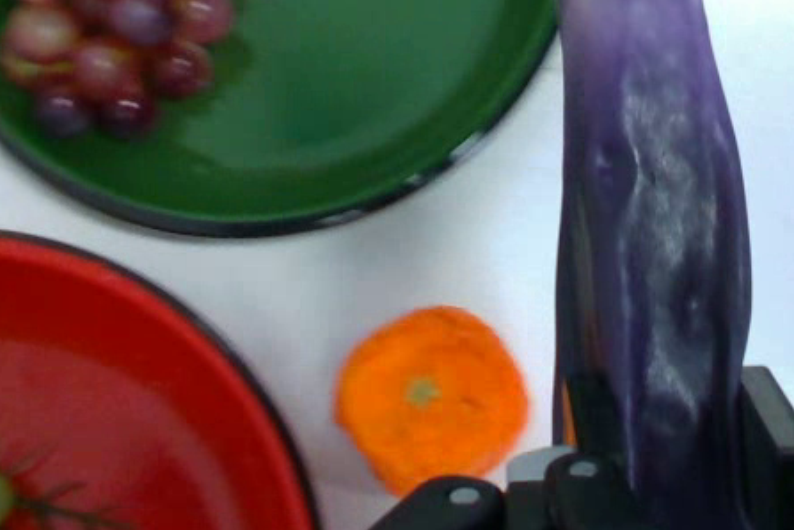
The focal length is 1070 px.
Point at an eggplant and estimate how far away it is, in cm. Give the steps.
Location: (654, 264)
Edge pixels: (561, 247), (748, 233)
Span in the image = √((748 - 561)² + (247 - 233)²) = 188 px
True span ≈ 3.5 cm
Depth = focal length · true span / span in the image = 1070 · 3.5 / 188 = 19.9 cm
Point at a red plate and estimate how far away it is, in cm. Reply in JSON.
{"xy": [63, 361], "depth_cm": 35.7}
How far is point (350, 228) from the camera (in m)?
0.372
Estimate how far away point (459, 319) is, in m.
0.324
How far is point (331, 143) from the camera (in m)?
0.373
